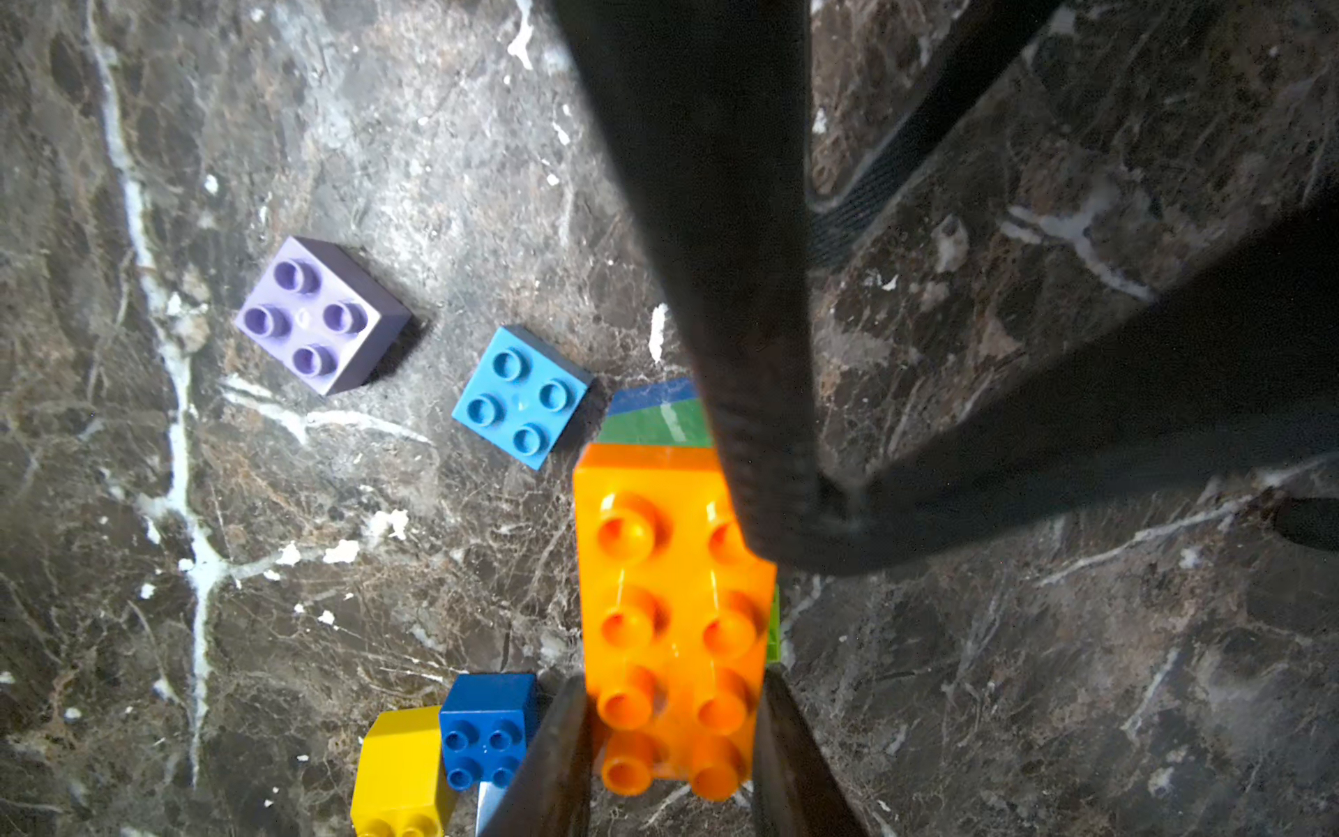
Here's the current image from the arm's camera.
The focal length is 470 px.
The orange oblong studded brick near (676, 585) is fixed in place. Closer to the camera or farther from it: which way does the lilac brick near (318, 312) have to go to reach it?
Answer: closer
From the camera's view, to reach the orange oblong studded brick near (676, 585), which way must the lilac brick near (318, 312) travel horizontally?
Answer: right
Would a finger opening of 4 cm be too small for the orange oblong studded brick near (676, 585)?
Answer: no
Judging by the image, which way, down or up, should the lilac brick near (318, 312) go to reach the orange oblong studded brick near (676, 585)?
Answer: down
